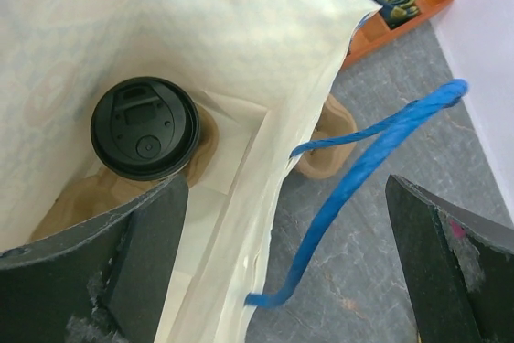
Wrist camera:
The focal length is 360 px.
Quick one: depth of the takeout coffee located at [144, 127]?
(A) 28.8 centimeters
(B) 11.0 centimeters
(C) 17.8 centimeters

A

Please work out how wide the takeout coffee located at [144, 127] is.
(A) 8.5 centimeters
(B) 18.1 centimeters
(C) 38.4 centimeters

A

